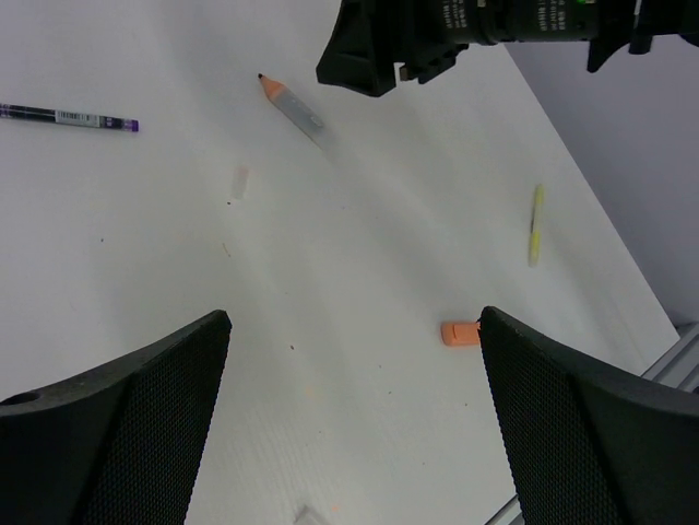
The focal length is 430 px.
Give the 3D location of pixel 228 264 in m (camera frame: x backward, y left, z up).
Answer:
(-0.355, 0.105, 0.000)

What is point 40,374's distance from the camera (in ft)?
0.887

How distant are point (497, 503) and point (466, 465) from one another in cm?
4.4

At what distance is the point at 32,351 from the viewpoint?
10.74 inches

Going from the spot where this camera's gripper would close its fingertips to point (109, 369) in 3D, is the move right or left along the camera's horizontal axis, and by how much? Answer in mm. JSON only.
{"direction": "left", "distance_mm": 53}

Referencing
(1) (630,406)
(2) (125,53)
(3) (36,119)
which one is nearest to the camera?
(1) (630,406)

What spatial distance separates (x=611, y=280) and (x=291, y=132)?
48.0 cm

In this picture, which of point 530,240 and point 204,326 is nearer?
point 204,326

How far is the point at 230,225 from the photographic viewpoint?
369 mm

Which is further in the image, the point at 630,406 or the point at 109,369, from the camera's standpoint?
the point at 109,369

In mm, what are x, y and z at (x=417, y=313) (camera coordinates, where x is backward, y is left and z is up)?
(-422, -61, -48)

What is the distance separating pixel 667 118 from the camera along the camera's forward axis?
617 millimetres

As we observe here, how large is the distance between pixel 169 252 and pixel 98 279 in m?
0.053

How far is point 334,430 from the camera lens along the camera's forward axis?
1.119 feet

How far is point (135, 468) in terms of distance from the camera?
0.285 ft

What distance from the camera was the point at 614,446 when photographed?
0.232 feet

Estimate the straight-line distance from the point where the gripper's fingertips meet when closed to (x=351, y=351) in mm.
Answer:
232

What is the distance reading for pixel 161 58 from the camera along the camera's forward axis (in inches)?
15.84

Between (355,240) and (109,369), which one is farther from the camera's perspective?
(355,240)

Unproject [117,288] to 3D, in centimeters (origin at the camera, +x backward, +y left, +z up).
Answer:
(-31.0, 17.4, -1.7)

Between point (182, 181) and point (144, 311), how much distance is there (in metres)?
0.118

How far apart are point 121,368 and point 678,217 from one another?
77.2 centimetres

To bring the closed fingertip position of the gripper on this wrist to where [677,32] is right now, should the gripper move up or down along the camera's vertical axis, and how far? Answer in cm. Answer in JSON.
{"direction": "up", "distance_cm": 12.4}

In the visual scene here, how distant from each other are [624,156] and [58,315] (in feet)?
2.522

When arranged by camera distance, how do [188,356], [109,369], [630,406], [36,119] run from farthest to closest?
[36,119] → [188,356] → [109,369] → [630,406]

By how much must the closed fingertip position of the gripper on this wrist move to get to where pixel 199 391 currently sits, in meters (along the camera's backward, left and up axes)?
(0.029, 0.043, -0.017)

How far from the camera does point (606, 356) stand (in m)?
0.529
